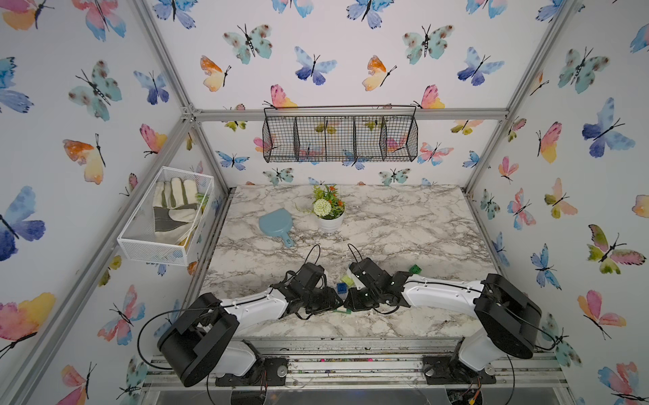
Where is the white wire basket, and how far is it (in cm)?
(181, 201), 79.4 cm
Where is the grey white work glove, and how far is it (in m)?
(177, 211), 0.767 m
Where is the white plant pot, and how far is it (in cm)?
(329, 225), 103.4 cm
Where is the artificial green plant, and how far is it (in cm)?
(326, 204), 93.3 cm
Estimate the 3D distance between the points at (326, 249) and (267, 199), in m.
0.398
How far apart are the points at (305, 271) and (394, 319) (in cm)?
37.7
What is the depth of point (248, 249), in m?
1.028
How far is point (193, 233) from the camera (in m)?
0.691
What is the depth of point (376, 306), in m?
0.739
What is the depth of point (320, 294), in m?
0.774
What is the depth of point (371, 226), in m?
1.101
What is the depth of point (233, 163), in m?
1.157
